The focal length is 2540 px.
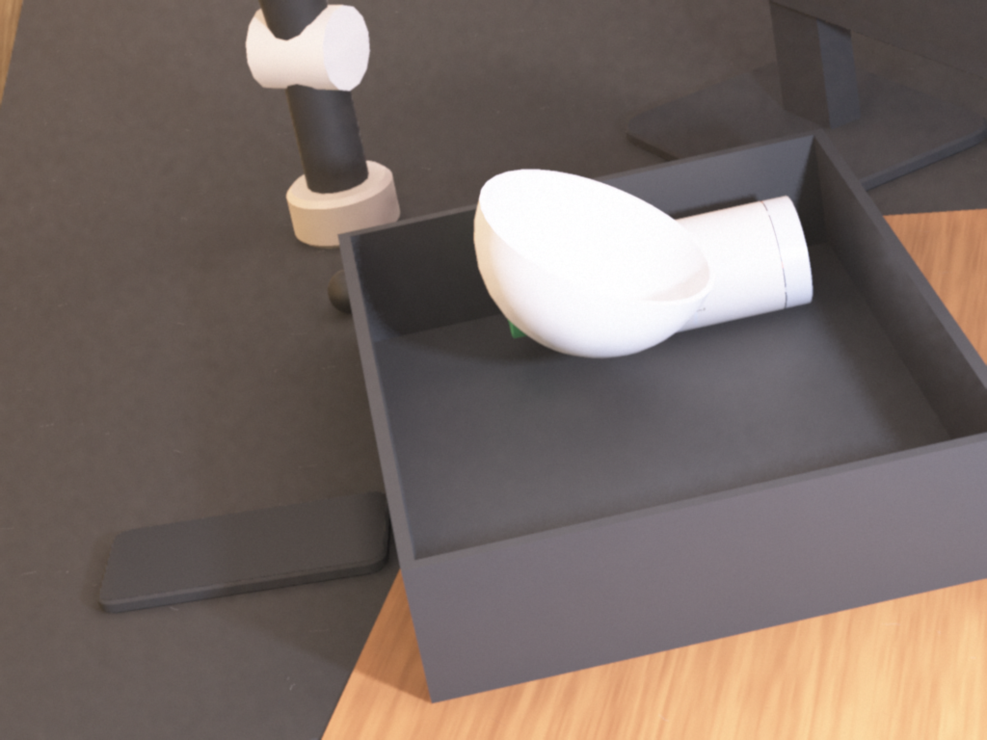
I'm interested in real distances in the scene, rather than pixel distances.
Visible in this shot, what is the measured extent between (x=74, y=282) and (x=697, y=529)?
67.9cm

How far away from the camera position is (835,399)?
138.7 cm

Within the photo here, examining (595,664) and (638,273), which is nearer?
(595,664)

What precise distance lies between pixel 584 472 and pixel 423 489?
89 mm

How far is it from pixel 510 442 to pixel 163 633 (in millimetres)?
228

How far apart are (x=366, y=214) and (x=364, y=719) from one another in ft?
1.82

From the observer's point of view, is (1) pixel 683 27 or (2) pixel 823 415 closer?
(2) pixel 823 415

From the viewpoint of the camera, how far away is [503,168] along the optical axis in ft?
5.81

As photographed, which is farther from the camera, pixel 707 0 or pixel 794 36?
pixel 707 0

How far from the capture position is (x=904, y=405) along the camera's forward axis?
4.487ft

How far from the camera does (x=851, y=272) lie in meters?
1.50

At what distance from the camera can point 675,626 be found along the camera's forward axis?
120.2 centimetres

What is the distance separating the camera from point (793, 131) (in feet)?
5.61

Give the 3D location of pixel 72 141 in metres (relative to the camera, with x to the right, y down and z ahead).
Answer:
(-0.327, -0.178, 1.972)

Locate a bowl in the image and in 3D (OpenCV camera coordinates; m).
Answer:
(591, 254), at (0.056, -0.066, 1.452)

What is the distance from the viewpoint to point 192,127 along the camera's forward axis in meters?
1.95

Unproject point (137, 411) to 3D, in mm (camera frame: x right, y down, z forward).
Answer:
(-216, 25, 1536)

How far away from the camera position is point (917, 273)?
4.407 feet
